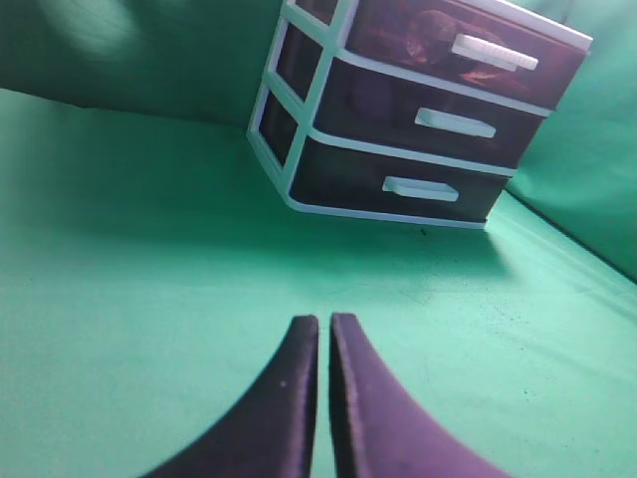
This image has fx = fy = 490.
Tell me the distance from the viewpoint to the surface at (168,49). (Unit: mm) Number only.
659
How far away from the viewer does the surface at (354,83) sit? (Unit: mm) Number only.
544
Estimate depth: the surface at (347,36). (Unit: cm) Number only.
51.8
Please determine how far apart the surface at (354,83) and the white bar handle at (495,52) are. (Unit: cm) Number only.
16.3
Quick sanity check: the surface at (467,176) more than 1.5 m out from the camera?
nope
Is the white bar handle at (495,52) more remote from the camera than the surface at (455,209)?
nope
